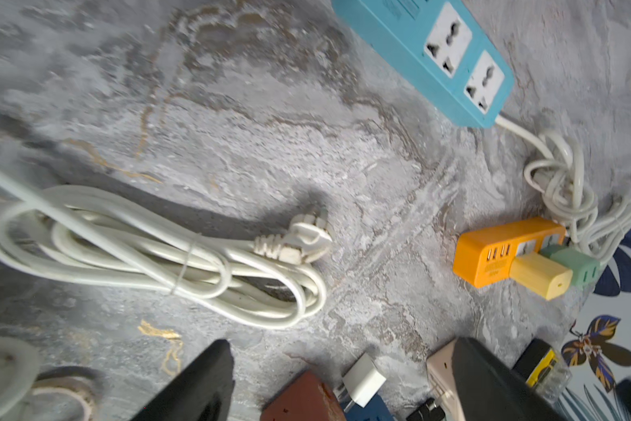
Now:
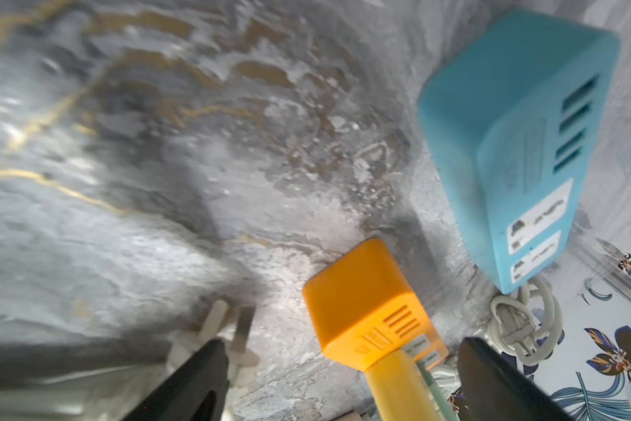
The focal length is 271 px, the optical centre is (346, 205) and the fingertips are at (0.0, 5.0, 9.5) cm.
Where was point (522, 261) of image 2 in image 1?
[471, 86]
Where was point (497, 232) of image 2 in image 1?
[417, 53]
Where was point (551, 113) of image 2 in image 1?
out of view
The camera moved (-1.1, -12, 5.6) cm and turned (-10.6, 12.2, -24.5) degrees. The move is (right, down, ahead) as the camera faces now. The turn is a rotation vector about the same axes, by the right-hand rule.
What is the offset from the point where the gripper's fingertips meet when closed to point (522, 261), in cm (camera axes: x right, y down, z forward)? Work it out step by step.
In image 1: (471, 86)
Lens distortion: small
Corrected for the turn = (471, 86) rotated by (10.6, -12.2, 24.5) degrees = (462, 89)
Disparity in y = 89 - 261 = -172 px
Pixels from centre = 89 - 205 = -116 px
Depth = (focal length * move down - pixels from centre * move ahead) / disparity = (271 * (-12) - (-116) * 5.6) / (-172) = (-3252 - (-649.6)) / (-172) = -2602.4 / (-172) = 15.1 cm
Right of the camera ~ 9.8 cm
Down from the camera ~ 2.9 cm
Offset = (right, down, depth) - fingertips = (9.8, 2.9, 15.1) - (0.0, 5.0, 9.5) = (9.8, -2.1, 5.6) cm
Between the fingers? no
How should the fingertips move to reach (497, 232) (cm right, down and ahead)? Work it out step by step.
In image 1: (417, 53)
Lens distortion: small
Corrected for the turn = (417, 53) rotated by (10.6, -12.2, 24.5) degrees = (434, 28)
Disparity in y = 28 - 232 = -204 px
Pixels from centre = 28 - 205 = -177 px
Depth = (focal length * move down - pixels from centre * move ahead) / disparity = (271 * (-12) - (-177) * 5.6) / (-204) = (-3252 - (-991.2)) / (-204) = -2260.8 / (-204) = 11.1 cm
Right of the camera = (x - centre x) * depth / focal length = (497 - 346) * 11.1 / 271 = 6.2 cm
Down from the camera = (y - centre y) * depth / focal length = (232 - 205) * 11.1 / 271 = 1.1 cm
Offset = (right, down, depth) - fingertips = (6.2, 1.1, 11.1) - (0.0, 5.0, 9.5) = (6.2, -3.9, 1.6) cm
Between the fingers? no
